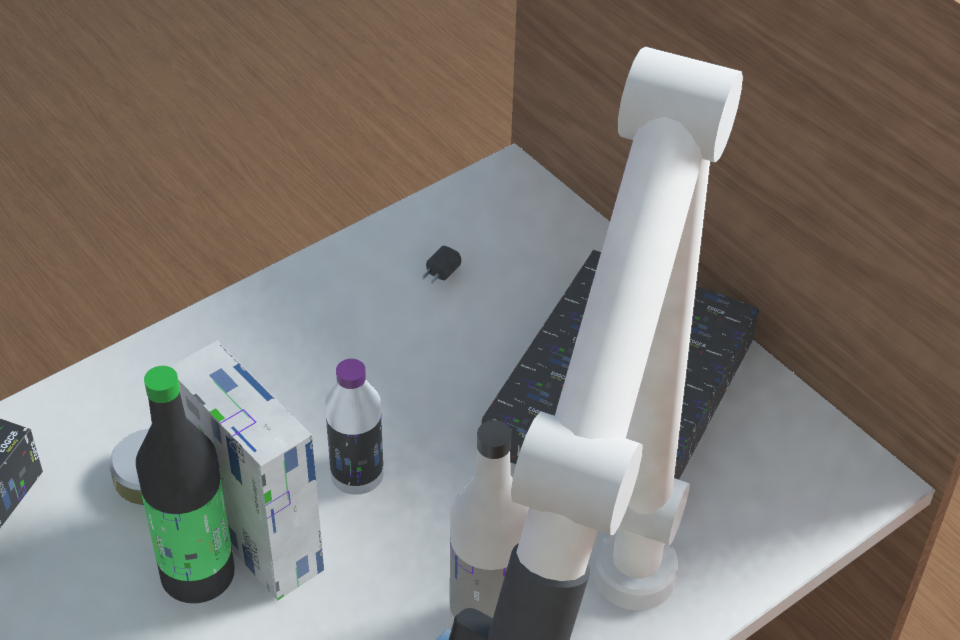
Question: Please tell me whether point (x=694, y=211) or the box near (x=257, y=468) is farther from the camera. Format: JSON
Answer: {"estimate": "box near (x=257, y=468)"}

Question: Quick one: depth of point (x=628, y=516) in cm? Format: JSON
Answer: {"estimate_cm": 155}

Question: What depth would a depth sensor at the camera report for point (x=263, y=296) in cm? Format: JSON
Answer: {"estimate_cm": 194}

